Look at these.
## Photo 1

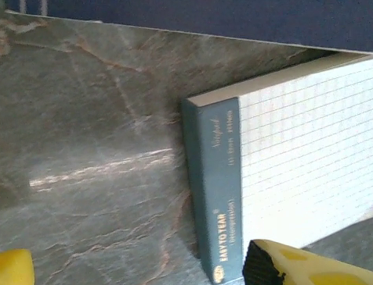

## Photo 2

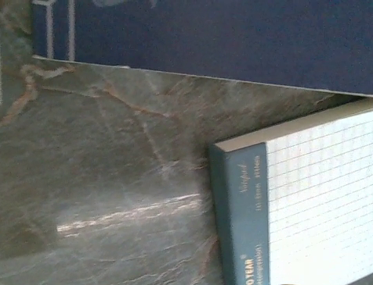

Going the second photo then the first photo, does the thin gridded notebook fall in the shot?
No.
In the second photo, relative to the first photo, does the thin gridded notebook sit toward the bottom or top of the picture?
Bottom.
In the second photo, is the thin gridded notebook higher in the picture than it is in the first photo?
No.
